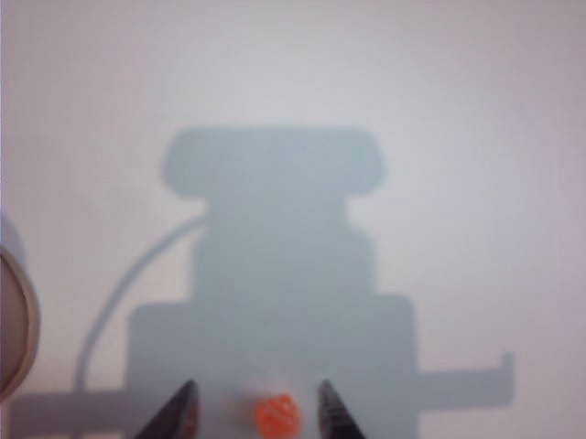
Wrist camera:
* **estimated depth of the spot at pixel (342, 344):** 0.16m.
* **camera depth of the dice at (276, 415):** 0.15m.
* **the spot at pixel (64, 384) distance to camera:** 0.15m.
* **the spot at pixel (329, 315) depth estimate:** 0.16m.
